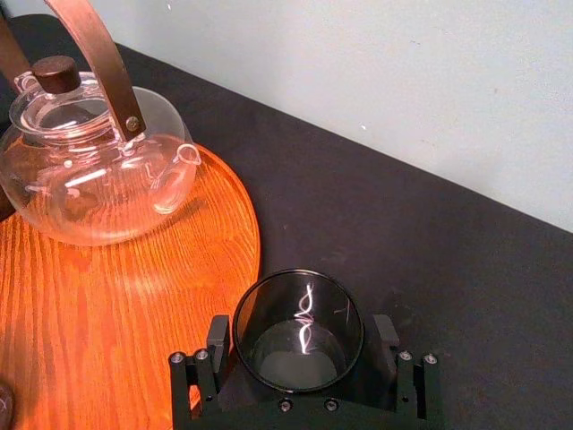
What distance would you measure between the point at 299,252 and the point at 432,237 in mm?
111

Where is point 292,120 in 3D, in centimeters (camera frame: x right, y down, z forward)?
(0.4, -11.7, 41.3)

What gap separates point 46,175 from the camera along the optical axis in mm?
239

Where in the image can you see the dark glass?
(300,305)

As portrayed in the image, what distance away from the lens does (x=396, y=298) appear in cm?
25.3

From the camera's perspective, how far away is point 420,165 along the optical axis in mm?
352

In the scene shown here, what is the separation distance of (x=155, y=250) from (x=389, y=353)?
0.657ft

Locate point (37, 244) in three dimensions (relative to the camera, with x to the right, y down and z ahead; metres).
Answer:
(-0.208, 0.020, 0.289)

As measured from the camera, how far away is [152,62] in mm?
531

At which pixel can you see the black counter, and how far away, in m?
(430,260), 0.275 m

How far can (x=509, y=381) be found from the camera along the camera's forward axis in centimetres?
21.4

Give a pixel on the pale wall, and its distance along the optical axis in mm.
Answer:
(358, 63), 328 mm

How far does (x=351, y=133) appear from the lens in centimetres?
38.2

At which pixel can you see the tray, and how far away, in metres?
(108, 305), 0.250 metres

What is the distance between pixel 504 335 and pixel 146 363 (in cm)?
23.5

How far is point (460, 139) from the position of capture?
12.25 inches

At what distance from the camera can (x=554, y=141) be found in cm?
26.6

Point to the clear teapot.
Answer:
(90, 171)

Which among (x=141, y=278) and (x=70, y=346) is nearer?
(x=70, y=346)

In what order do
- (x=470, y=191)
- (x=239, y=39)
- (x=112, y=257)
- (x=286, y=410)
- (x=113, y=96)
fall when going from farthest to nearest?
(x=239, y=39) → (x=470, y=191) → (x=112, y=257) → (x=113, y=96) → (x=286, y=410)

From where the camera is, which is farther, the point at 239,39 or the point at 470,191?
the point at 239,39

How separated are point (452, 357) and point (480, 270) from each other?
7.8 cm
